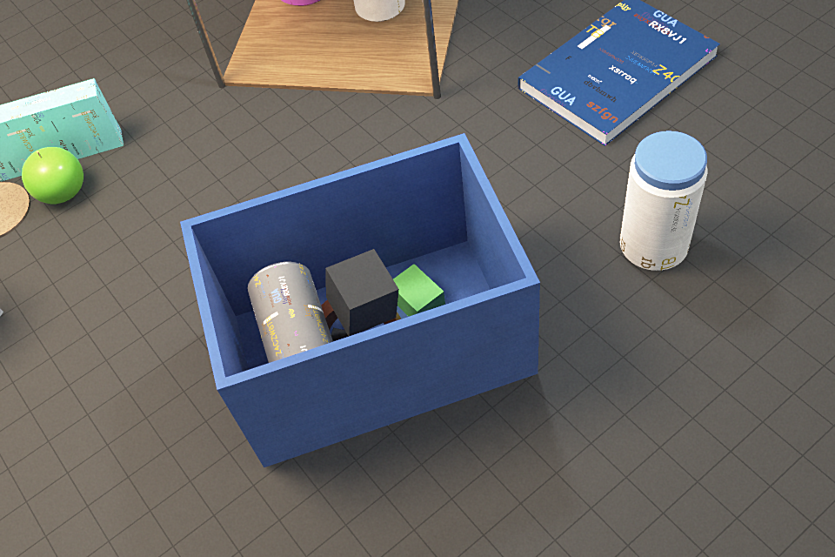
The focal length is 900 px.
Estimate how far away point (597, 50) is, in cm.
118.4
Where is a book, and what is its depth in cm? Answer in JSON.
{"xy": [617, 69], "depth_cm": 116.1}
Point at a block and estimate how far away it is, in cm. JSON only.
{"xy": [417, 291], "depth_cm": 97.4}
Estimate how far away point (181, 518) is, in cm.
89.1
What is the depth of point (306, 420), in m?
0.866
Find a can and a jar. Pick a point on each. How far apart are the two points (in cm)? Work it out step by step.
Can: at (287, 310), depth ≈ 87.0 cm
Jar: at (663, 199), depth ≈ 89.8 cm
Difference across the image ≈ 38.8 cm
Depth difference = 89.8 - 87.0 = 2.8 cm
Straight-line distance = √(difference across the image² + depth difference²) = √(38.8² + 2.8²) = 38.9 cm
